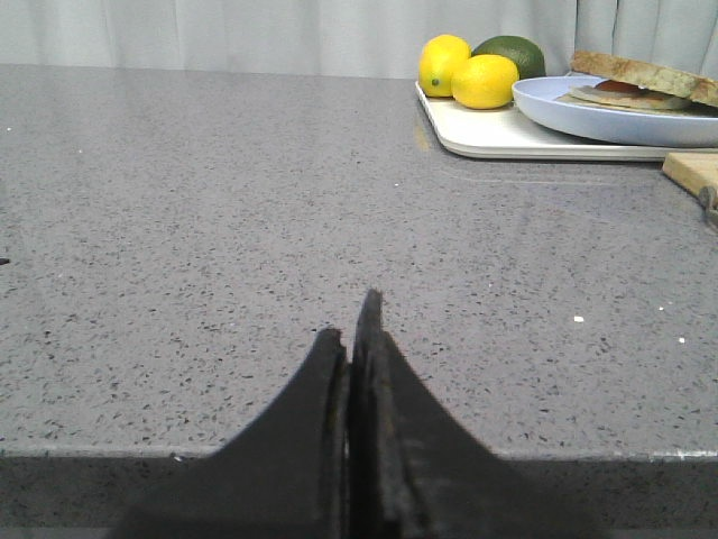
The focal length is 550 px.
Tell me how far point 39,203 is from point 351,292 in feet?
0.73

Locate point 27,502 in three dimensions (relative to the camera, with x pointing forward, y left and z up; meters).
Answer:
(0.184, 0.111, -0.086)

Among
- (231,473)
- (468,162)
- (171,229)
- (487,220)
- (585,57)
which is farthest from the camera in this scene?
(585,57)

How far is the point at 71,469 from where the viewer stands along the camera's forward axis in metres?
0.18

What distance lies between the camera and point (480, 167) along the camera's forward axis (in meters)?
0.44

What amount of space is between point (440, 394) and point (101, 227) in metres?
0.23

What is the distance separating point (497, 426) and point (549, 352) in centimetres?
5.3

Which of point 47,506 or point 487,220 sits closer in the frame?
point 47,506

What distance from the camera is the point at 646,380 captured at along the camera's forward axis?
224 mm

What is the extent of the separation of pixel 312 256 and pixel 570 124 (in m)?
0.29

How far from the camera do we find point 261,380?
0.22 m

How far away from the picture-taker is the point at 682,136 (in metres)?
0.44

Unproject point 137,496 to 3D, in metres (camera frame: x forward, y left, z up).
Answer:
(0.186, 0.074, -0.084)

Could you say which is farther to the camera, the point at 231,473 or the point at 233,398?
the point at 233,398

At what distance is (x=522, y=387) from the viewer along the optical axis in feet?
0.71

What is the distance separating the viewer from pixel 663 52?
2.467ft

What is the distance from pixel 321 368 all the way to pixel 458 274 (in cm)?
19.8

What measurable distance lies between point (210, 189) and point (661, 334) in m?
0.29

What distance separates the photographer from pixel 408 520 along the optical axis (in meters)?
0.06

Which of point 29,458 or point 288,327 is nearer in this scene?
point 29,458

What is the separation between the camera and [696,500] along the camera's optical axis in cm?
19.2

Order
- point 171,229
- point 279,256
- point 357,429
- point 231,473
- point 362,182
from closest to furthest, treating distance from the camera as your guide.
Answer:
point 231,473
point 357,429
point 279,256
point 171,229
point 362,182

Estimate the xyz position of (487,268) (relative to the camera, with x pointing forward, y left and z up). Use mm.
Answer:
(297, -69, -13)
